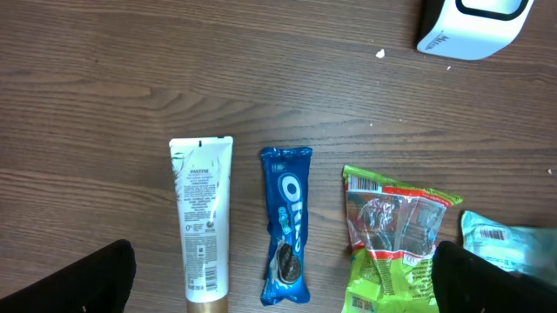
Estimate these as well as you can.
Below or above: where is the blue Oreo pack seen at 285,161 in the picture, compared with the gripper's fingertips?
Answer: In the picture, the blue Oreo pack seen at 285,161 is above the gripper's fingertips.
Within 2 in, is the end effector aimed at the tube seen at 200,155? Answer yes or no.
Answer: No.
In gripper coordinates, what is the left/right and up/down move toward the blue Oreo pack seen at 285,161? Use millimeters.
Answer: Aligning the claw with the blue Oreo pack seen at 285,161 in gripper coordinates takes 7 mm right and 77 mm down.
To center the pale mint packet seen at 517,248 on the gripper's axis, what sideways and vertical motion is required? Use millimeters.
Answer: It's 307 mm right and 191 mm down in the gripper's frame.
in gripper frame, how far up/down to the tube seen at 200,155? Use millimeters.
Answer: For the arm to point straight at the tube seen at 200,155, its up/down shift in the gripper frame is 75 mm down.
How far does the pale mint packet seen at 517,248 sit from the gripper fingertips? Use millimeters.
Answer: I'd put it at 415 mm.
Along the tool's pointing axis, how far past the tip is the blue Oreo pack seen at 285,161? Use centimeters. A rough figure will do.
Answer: Roughly 22 cm ahead of the tips.
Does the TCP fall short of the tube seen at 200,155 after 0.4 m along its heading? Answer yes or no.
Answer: No.
